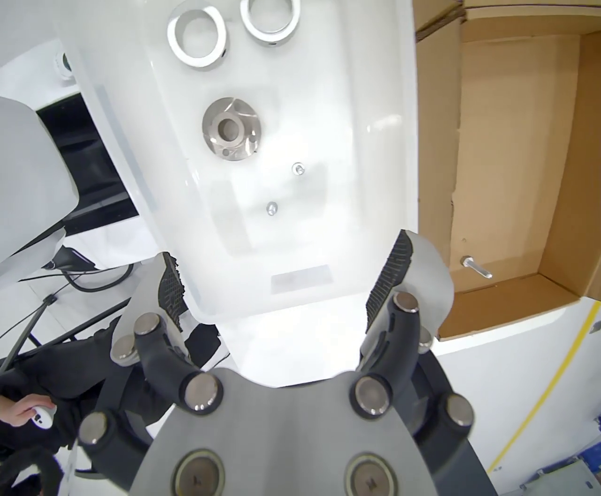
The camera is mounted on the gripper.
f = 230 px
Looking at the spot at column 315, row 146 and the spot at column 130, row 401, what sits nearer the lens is the spot at column 130, row 401.
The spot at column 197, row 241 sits 0.274 m from the camera.
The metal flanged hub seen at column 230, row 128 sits 0.204 m from the camera.
